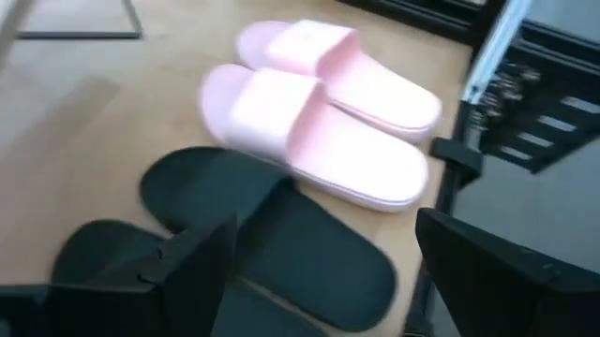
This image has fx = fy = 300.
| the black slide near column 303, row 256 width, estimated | 8.6 centimetres |
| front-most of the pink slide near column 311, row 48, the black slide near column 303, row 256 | The black slide |
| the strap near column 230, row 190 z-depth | 24.0 centimetres |
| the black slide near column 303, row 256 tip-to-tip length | 23.3 centimetres |
